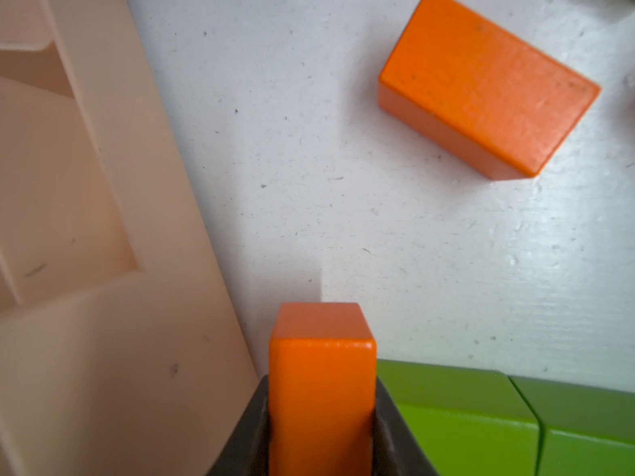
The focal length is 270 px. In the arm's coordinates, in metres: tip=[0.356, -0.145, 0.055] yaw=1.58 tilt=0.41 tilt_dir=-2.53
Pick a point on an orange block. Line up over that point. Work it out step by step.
Orange block: pixel (321, 377)
Spot straight below the gripper: (317, 390)
Gap right in the image: about 0.006 m
Gap up in the image: about 0.017 m
Image right, in the arm's axes = (cos(yaw), sin(yaw)) = (cos(1.58), sin(1.58)) = (-0.009, 1.000)
Image up, in the arm's axes = (-sin(yaw), cos(yaw)) = (-1.000, -0.009)
Move = gap right * image right + gap up * image up = 0.006 * (-0.009, 1.000) + 0.017 * (-1.000, -0.009) = (-0.017, 0.006) m
Goal = tip + move = (0.356, -0.145) + (-0.017, 0.006) = (0.339, -0.139) m
Length of the move = sqrt((-0.017)^2 + 0.006^2) = 0.018 m
Lined up before the move (within 0.02 m)? 0.018 < 0.02, so yes
